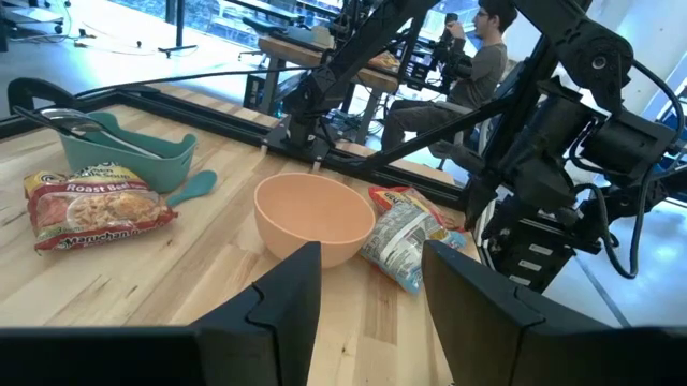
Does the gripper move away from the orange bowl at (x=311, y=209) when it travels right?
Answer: yes
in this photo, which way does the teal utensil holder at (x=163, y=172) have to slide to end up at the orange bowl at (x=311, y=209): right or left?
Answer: right
